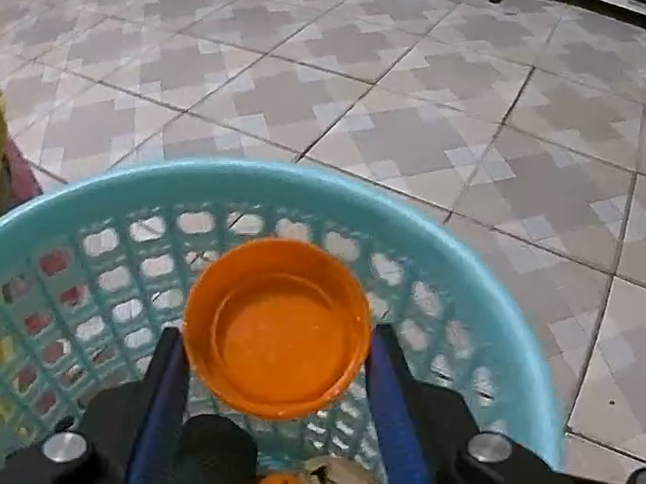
[request] For a robot that picked up the orange lid, which way would it carry it to reach the blue basket at (497,371), left or right in the frame?
[reply] right
[request] Is the blue basket at (497,371) a place that the orange lid reaches by moving closer to the camera or farther from the camera?
[reply] farther
[request] Hey, quick question: would the orange lid be too wide for the gripper if the fingers open to 50 mm? Yes or no?
[reply] no
